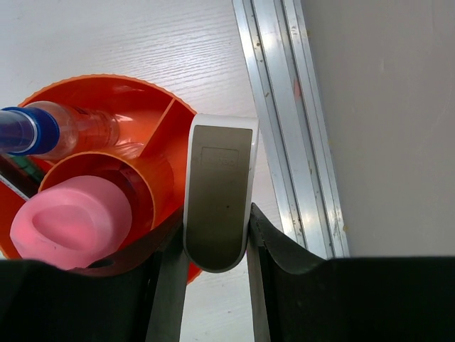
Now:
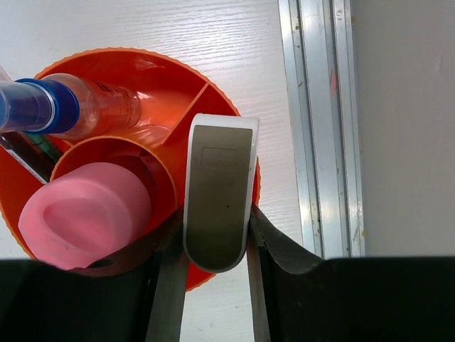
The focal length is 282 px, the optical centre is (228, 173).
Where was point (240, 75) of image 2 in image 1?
[210, 91]
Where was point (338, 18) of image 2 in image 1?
[293, 33]
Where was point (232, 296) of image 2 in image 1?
[224, 302]
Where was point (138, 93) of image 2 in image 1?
[116, 115]
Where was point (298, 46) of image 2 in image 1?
[261, 60]
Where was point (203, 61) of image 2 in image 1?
[174, 81]
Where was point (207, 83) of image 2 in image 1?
[174, 99]
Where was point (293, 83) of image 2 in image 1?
[259, 94]
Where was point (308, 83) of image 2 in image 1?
[274, 92]
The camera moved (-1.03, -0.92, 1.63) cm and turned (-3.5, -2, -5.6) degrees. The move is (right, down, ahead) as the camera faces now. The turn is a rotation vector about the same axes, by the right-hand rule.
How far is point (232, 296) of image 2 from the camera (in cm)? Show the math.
Match in image 1: (224, 302)
Lens distortion: small
With the camera's turn undone = (224, 302) rotated by (3.5, 2, 5.6) degrees = (222, 281)
Disparity in y = 281 - 296 = -15 px
Pixels from centre = 281 - 173 = 108 px
Depth = (focal length · move down - pixels from centre · move ahead) / disparity = (282 · (-0.92) - 108 · 1.63) / (-15) = (-259.44 - 176.04) / (-15) = -435.48 / (-15) = 29.0 cm
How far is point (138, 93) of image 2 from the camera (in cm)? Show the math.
Match in image 1: (116, 115)
Lens distortion: small
With the camera's turn undone = (116, 115) rotated by (3.5, 2, 5.6) degrees = (133, 87)
Disparity in y = 87 - 93 = -6 px, too small to triangulate
Depth ≈ 22.4 cm
